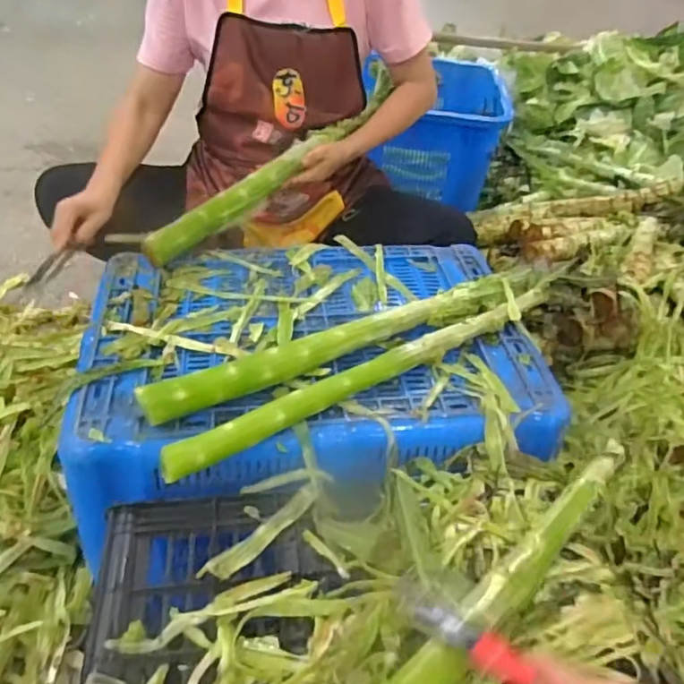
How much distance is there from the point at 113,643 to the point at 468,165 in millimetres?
1365

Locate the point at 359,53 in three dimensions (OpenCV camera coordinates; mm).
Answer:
(30, -496, 994)

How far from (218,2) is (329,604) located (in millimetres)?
899

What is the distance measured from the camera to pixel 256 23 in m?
0.93

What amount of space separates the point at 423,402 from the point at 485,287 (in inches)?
8.56

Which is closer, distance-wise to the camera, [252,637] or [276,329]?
[252,637]

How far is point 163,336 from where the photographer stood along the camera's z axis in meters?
0.72

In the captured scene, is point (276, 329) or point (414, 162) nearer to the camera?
point (276, 329)

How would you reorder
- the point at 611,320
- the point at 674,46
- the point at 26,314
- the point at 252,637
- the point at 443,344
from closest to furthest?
the point at 252,637 → the point at 443,344 → the point at 611,320 → the point at 26,314 → the point at 674,46

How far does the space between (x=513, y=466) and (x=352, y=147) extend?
62.1cm

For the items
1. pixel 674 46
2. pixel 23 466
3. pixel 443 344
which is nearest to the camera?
pixel 443 344

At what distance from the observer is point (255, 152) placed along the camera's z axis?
3.427ft

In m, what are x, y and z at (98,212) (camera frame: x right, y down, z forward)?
(-0.375, -0.199, 0.890)

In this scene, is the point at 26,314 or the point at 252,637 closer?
the point at 252,637

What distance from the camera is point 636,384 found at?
98.0 centimetres

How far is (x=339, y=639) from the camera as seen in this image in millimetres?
509

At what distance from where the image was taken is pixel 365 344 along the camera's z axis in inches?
28.45

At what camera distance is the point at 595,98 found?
1780 mm

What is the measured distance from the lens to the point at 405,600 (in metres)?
0.53

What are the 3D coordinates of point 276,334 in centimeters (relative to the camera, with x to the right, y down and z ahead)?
(-8.5, -1.0, 74.5)

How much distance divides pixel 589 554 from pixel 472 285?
0.37 m

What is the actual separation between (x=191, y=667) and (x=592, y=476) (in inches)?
17.08

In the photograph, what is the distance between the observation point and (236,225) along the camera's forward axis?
43.29 inches
